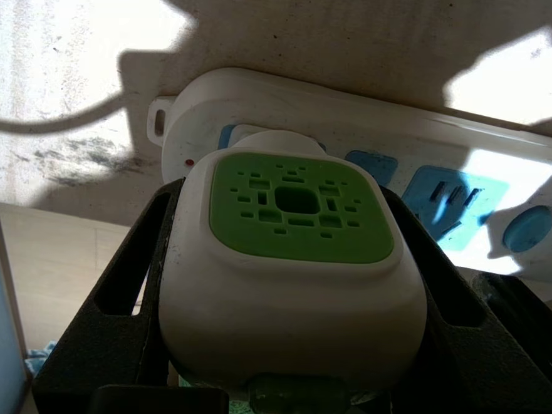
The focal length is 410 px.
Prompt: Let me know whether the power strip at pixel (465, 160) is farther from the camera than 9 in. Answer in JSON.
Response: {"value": false}

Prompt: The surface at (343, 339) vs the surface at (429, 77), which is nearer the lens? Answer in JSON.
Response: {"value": "surface at (343, 339)"}

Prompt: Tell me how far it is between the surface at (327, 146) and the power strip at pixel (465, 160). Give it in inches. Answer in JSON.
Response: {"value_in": 1.9}

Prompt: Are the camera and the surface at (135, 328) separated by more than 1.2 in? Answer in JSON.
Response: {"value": true}

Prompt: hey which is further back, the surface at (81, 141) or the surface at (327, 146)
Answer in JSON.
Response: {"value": "surface at (81, 141)"}

